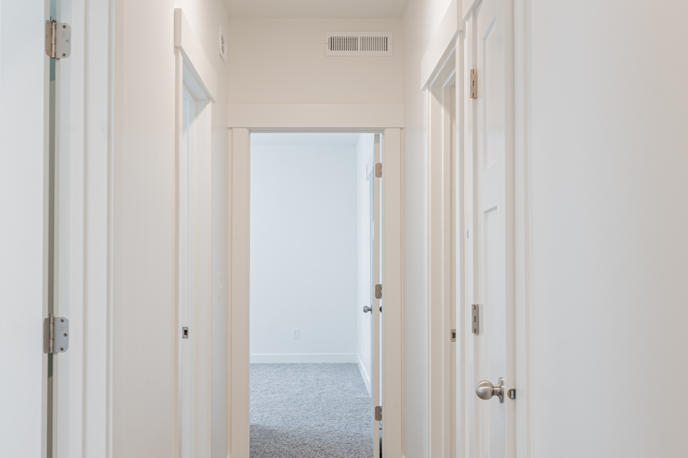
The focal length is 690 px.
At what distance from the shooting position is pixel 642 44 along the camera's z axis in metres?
0.96

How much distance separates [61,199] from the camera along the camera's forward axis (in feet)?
5.27

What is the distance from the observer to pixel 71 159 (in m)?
1.60

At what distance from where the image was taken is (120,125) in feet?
5.58

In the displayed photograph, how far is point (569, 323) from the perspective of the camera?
125cm

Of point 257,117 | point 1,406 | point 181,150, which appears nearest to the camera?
point 1,406

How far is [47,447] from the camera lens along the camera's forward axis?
1597 millimetres

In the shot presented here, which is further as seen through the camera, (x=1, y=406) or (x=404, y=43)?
(x=404, y=43)

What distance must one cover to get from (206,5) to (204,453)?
2012mm

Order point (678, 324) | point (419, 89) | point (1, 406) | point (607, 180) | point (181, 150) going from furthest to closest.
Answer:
1. point (419, 89)
2. point (181, 150)
3. point (1, 406)
4. point (607, 180)
5. point (678, 324)

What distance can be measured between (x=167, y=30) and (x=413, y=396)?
6.97 ft

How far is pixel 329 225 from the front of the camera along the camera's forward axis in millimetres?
7684

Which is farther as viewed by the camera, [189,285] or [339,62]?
[339,62]

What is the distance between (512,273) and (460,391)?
790 millimetres

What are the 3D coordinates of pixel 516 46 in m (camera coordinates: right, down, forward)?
(0.39, -0.42, 1.61)

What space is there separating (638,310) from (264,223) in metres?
6.82

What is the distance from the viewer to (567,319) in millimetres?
1260

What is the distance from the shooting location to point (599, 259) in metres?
1.10

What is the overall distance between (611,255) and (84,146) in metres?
1.18

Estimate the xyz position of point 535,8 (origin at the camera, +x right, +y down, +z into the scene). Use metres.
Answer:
(0.40, -0.46, 1.47)

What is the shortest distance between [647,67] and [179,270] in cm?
186

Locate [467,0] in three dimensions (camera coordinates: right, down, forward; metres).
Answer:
(0.37, -0.68, 2.09)

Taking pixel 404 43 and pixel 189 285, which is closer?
pixel 189 285
